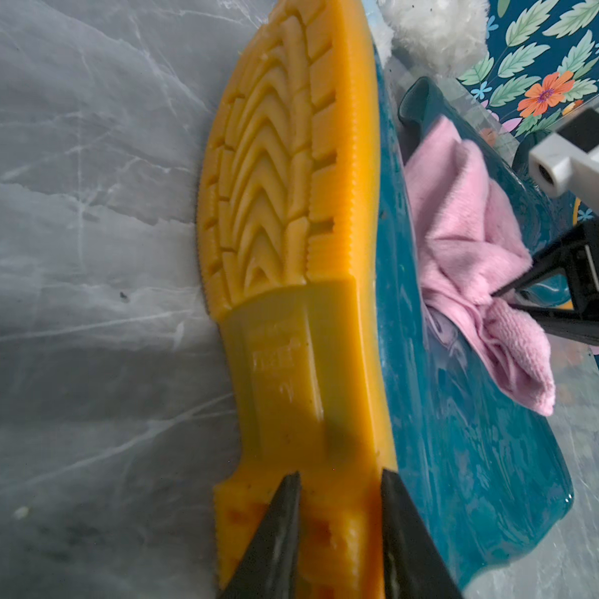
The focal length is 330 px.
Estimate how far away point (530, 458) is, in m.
0.238
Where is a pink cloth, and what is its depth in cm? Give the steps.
Pixel: (471, 252)
Edges: (442, 117), (499, 387)
Span in pixels = sqrt((499 - 442)^2 + (387 - 117)^2) = 276 px
Actual span ≈ 17.1 cm
Depth = focal length * actual span / span in pixels = 330 * 17.1 / 276 = 20.4 cm
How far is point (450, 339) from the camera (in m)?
0.197
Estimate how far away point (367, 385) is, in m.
0.087
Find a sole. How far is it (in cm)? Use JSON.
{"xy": [292, 158], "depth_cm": 9.9}
